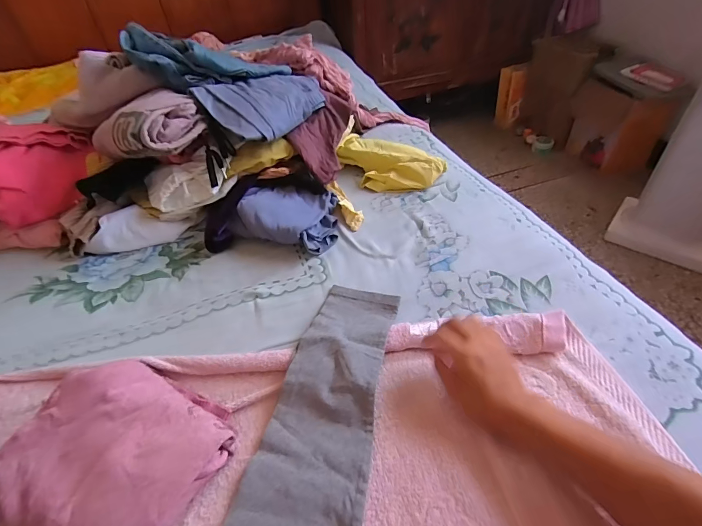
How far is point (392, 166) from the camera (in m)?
0.796
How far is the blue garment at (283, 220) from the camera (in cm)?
69.9
